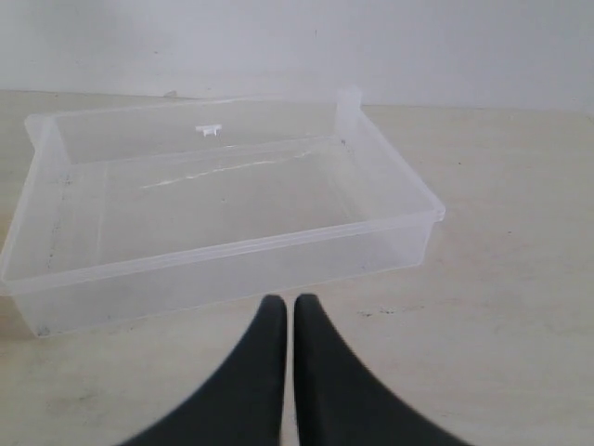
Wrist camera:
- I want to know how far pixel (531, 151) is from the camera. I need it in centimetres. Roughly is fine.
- 57 centimetres.
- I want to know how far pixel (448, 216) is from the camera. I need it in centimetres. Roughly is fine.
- 45 centimetres.
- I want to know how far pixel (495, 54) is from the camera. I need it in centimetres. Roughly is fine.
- 62 centimetres.
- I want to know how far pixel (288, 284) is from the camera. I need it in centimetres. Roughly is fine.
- 37 centimetres.
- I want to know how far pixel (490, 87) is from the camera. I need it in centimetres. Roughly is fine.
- 65 centimetres.
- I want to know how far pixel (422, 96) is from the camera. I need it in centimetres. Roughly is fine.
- 66 centimetres.
